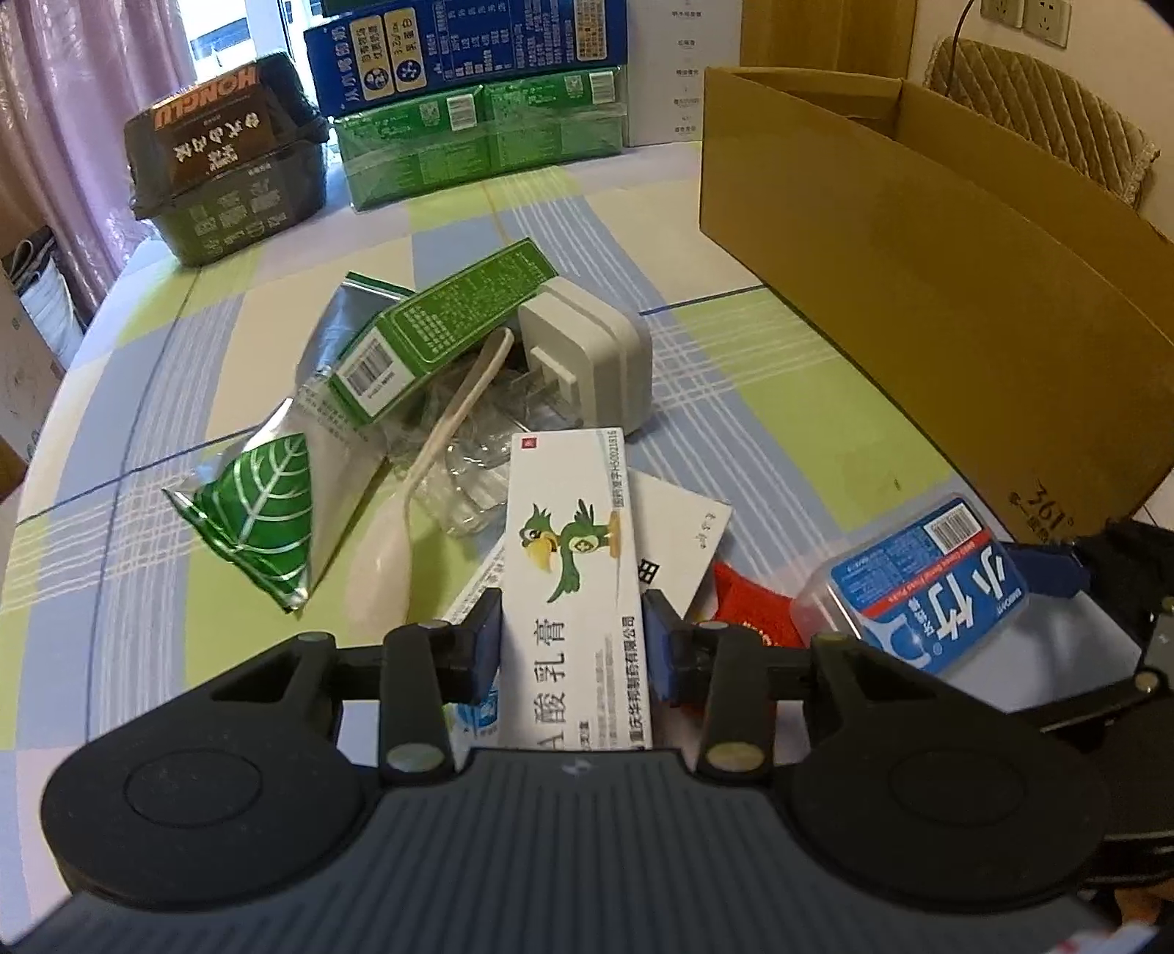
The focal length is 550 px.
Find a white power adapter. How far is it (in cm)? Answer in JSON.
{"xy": [585, 346], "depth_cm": 21.2}
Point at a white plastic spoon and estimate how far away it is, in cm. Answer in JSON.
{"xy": [381, 571], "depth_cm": 18.5}
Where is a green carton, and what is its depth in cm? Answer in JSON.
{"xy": [425, 144], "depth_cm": 40.5}
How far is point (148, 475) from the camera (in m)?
0.258
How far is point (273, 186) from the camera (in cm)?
39.0
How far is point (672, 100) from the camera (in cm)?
46.2
